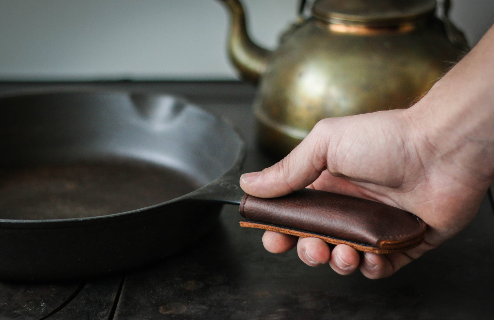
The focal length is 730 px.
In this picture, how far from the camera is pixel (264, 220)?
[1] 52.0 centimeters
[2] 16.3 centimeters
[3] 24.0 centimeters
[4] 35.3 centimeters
1
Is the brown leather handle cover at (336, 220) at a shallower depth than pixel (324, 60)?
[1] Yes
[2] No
1
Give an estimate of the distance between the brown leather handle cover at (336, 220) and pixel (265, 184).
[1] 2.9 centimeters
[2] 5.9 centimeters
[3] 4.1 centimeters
2
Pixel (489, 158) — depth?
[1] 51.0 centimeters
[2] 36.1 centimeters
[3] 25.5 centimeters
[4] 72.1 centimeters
1
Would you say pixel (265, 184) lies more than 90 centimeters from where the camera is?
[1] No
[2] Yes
1
